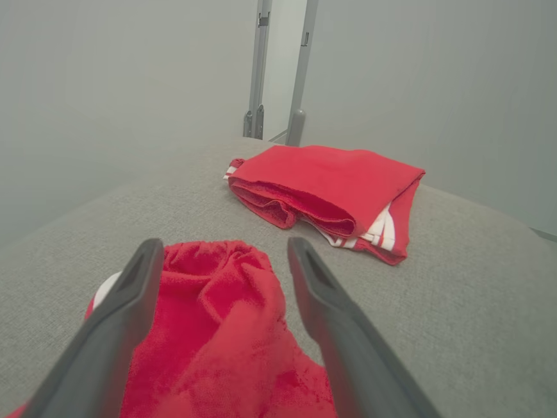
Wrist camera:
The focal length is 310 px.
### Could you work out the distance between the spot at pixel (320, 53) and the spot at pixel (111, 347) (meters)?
0.869 meters

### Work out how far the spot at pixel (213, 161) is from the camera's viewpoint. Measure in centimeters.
45.4 centimeters

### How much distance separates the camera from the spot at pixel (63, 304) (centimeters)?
21.0 centimeters

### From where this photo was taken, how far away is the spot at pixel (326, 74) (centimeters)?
83.0 centimeters

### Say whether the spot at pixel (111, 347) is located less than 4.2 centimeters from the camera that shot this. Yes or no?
No

